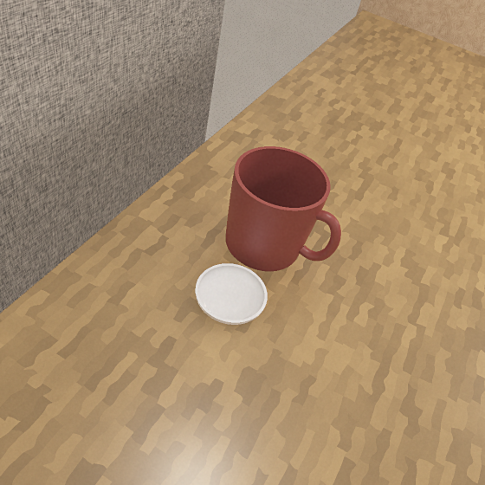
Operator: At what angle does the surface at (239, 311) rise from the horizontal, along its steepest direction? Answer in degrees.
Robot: 0
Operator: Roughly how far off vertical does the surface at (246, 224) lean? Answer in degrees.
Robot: 3
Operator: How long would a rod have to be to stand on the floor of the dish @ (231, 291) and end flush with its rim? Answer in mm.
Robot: 9
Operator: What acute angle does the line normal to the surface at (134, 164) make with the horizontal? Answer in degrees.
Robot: 0
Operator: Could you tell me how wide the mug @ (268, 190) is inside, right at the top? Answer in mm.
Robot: 85
